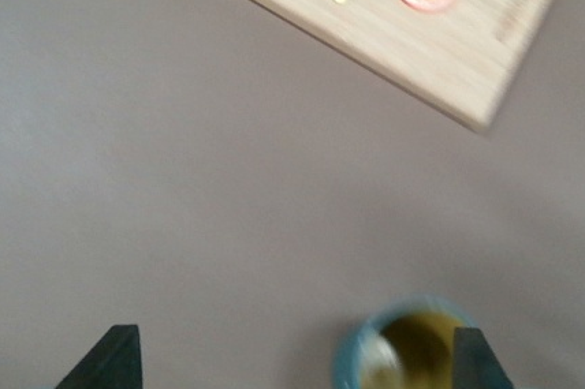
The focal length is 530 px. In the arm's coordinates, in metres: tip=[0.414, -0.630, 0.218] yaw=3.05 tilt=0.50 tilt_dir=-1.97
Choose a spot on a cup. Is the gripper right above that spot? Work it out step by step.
Cup: at (405, 381)
Where the gripper would land: (266, 365)
Error right in the image ≈ 0.096 m
Error up in the image ≈ -0.012 m
Image right, in the arm's axes = (cos(yaw), sin(yaw)) = (cos(3.05), sin(3.05)) = (-0.996, 0.091)
Image up, in the arm's axes = (-sin(yaw), cos(yaw)) = (-0.091, -0.996)
Move = error right * image right + error up * image up = 0.096 * (-0.996, 0.091) + (-0.012) * (-0.091, -0.996) = (-0.095, 0.021) m
Target = tip + move = (0.414, -0.630) + (-0.095, 0.021) = (0.319, -0.609) m
Distance to move = sqrt((-0.095)^2 + 0.021^2) = 0.097 m
Lined up (within 0.02 m)? 0.097 >= 0.02, so no
